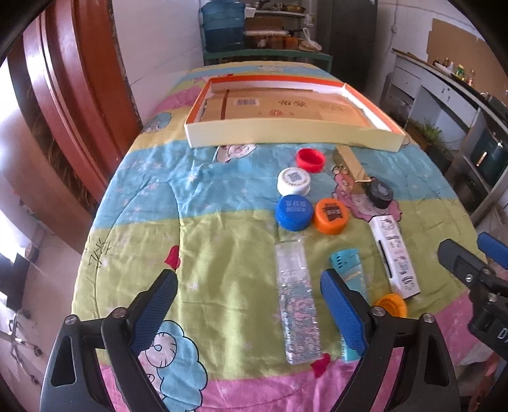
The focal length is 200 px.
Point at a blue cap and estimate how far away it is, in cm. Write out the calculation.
Position in the image: (293, 210)
Opposite edges: (276, 207), (311, 218)
Apparent size = √((311 − 276)² + (218 − 207)²) = 37 px
True size ≈ 2.9 cm
Distance from the camera = focal length × true size ÷ apparent size = 200 × 2.9 ÷ 37 = 15.7 cm
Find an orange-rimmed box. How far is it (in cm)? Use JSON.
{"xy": [214, 122], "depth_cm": 19.3}
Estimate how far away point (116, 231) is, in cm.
15.5
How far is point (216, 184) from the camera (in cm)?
18.1
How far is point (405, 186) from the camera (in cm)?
18.2
